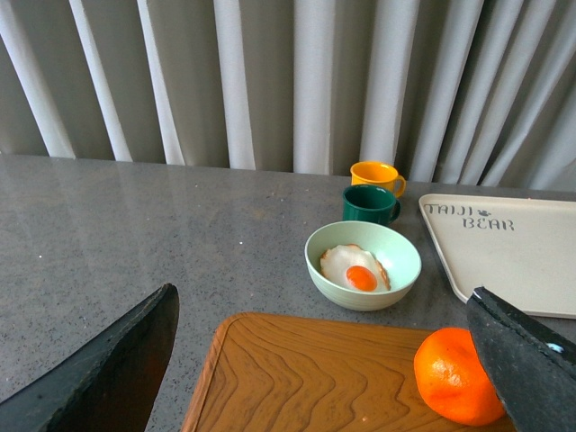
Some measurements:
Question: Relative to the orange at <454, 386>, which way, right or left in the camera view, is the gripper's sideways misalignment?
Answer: Left.

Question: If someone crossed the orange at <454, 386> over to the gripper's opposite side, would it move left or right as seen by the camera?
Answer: Left.

